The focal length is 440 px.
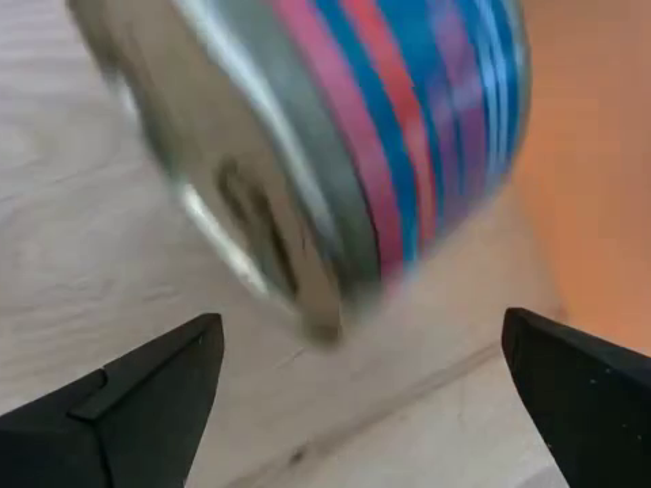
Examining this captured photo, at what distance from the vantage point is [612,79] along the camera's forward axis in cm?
16.0

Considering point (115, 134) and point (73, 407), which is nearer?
point (73, 407)

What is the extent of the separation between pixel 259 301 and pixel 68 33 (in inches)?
3.49

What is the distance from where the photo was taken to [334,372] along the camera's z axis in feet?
0.427

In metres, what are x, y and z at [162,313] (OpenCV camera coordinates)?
(-0.045, 0.019, 0.119)

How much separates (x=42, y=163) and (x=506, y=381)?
15.3 cm

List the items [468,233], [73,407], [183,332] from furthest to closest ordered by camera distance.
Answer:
[468,233] → [183,332] → [73,407]

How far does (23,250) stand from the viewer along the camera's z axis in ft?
0.363

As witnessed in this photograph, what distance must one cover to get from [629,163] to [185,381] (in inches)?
6.62

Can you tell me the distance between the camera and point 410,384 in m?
0.136

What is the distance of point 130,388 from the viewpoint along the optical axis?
66mm

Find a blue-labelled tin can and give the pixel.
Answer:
(330, 122)

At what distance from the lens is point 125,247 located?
0.384 ft

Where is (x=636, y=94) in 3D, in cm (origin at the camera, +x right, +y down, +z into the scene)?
(11.5, -5.5, 16.3)

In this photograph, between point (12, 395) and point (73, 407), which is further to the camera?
point (12, 395)

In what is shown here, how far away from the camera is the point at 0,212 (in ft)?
0.360

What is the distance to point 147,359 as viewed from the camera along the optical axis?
3.07 inches

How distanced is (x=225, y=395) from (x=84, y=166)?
7.3 cm
